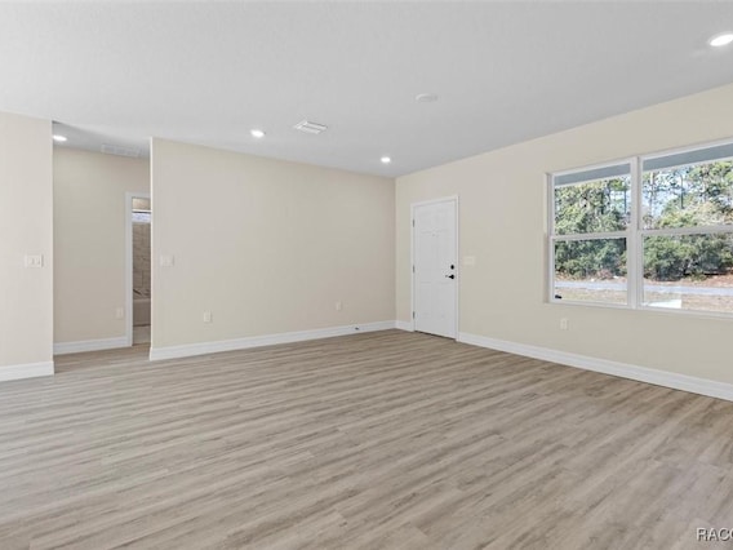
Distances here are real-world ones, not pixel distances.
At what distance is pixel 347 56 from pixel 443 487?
2.87 metres

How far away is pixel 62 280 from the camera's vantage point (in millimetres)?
5174

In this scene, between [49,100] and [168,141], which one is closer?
[49,100]

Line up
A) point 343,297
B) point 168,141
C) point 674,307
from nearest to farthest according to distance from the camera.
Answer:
point 674,307
point 168,141
point 343,297

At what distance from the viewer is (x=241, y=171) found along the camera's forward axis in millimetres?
5309

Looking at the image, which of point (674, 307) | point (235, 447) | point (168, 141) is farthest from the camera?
point (168, 141)

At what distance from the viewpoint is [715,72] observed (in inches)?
114

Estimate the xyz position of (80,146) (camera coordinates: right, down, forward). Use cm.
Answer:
(-375, -169, 505)

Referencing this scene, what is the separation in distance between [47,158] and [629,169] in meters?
6.17

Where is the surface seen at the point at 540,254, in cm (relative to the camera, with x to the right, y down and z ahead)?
(214, -24, 451)

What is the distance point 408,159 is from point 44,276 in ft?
15.3

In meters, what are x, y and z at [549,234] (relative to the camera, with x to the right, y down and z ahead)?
(2.25, -0.50, 4.52)

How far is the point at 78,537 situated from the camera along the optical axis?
1.64 meters

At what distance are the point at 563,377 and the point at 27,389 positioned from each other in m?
5.20

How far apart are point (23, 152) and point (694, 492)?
6141mm

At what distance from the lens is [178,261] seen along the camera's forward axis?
15.9ft

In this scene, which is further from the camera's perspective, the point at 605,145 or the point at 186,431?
the point at 605,145

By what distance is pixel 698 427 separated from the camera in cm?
258

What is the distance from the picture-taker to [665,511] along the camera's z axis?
1720mm

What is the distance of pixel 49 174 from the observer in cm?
413

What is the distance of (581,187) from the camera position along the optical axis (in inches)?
167

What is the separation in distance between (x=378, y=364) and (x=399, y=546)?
281 centimetres

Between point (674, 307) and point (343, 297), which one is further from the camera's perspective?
point (343, 297)
